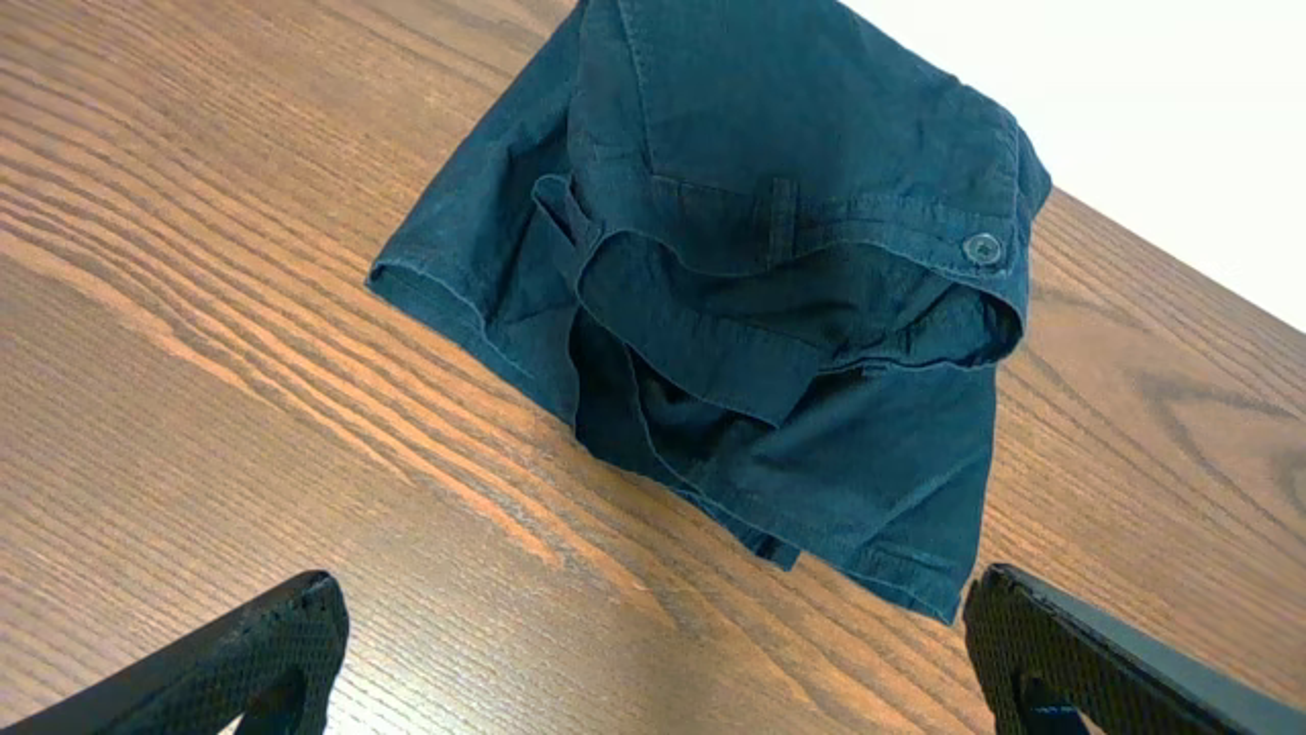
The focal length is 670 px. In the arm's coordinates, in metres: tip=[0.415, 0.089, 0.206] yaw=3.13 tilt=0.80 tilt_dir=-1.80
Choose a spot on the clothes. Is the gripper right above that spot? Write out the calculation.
Clothes: at (776, 246)
Spot straight below the gripper: (547, 593)
Gap right in the picture ≈ 0.094 m
Gap up in the picture ≈ 0.159 m
Picture right, in the arm's axes = (cos(yaw), sin(yaw)) = (cos(3.13), sin(3.13)) = (-1.000, 0.012)
Picture up, in the arm's axes = (-sin(yaw), cos(yaw)) = (-0.012, -1.000)
Move = gap right × picture right + gap up × picture up = 0.094 × (-1.000, 0.012) + 0.159 × (-0.012, -1.000) = (-0.096, -0.158) m
New position = tip + move = (0.415, 0.089) + (-0.096, -0.158) = (0.319, -0.069) m
Distance to move = √((-0.096)² + (-0.158)²) = 0.185 m
Lined up (within 0.02 m)? 0.185 ≥ 0.02, so no
